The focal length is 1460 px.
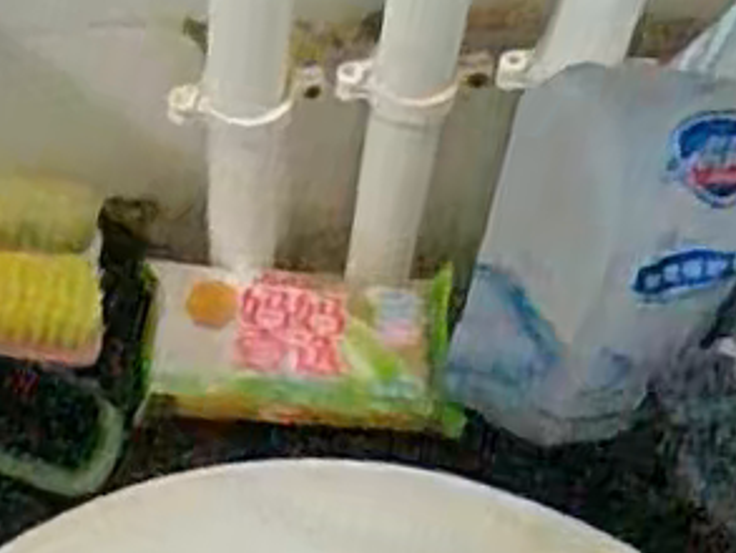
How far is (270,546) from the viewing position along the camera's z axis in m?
0.496

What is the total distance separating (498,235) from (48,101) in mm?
171

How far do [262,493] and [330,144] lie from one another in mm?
124

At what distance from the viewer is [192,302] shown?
20.99 inches

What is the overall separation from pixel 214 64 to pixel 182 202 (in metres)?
0.071

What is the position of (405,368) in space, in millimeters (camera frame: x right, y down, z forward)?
(13, 33, 532)

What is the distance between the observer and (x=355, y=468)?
0.508 m

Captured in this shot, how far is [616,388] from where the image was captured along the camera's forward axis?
1.666 feet

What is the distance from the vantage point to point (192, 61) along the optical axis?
0.504 m

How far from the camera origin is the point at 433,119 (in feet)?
1.629

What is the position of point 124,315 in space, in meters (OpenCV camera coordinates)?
(-0.088, 0.014, 0.527)

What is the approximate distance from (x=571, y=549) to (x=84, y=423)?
0.572 ft

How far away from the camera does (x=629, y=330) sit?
48.2cm

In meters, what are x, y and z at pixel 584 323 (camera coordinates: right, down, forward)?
(0.069, 0.015, 0.484)

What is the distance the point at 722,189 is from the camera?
0.437 meters

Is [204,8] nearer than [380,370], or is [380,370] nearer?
[204,8]

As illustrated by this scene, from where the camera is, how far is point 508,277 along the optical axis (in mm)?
477

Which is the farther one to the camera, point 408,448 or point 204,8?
point 408,448

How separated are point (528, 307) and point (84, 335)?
16.0cm

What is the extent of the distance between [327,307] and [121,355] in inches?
3.03
